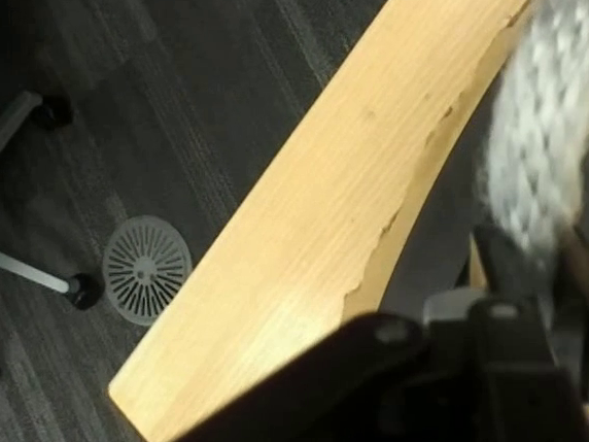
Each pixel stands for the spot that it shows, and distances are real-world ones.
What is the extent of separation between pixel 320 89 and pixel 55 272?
2.177 ft

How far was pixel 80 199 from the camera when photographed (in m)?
1.666

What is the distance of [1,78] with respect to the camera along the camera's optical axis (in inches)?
69.87

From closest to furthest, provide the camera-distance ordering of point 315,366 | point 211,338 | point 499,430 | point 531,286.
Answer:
point 499,430 < point 315,366 < point 531,286 < point 211,338

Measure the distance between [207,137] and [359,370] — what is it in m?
1.427

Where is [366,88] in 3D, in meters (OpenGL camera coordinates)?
(0.037, 0.068, -0.387)

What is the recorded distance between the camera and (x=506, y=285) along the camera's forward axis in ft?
0.442

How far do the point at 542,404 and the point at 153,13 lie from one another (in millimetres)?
1575

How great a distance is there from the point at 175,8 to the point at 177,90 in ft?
0.520

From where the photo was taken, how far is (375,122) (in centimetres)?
38.4

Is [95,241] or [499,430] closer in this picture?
[499,430]

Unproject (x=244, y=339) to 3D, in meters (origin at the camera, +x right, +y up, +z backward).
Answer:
(-0.027, -0.066, -0.424)

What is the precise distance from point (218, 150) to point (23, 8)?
0.585m

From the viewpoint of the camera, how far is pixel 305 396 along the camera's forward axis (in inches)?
4.08

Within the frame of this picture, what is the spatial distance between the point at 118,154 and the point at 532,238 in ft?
5.010

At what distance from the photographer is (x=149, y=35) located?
1.580 meters

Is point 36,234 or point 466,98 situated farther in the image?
point 36,234

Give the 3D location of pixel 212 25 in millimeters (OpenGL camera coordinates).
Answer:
(-151, 374, -1506)

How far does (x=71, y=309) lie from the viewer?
1.680 metres

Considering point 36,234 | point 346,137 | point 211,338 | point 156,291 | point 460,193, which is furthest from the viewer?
point 36,234

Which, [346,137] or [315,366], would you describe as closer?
[315,366]

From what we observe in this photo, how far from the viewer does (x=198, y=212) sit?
152.4 centimetres

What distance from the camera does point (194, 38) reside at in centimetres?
152.8
